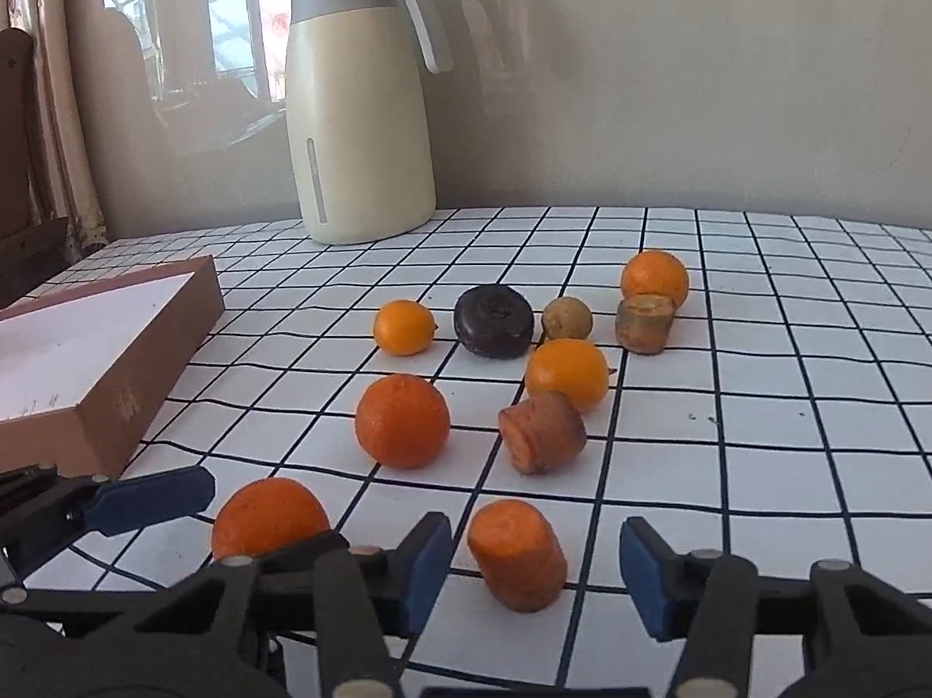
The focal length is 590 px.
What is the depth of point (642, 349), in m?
0.30
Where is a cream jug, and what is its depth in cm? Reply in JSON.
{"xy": [358, 95], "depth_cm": 43.9}
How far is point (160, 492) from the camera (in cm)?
17.5
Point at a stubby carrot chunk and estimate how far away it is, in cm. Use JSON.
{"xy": [519, 554], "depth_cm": 16.7}
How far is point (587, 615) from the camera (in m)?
0.17
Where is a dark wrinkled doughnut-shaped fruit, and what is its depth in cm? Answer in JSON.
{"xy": [493, 320], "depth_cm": 30.1}
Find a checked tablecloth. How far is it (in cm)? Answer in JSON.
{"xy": [865, 361], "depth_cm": 28.4}
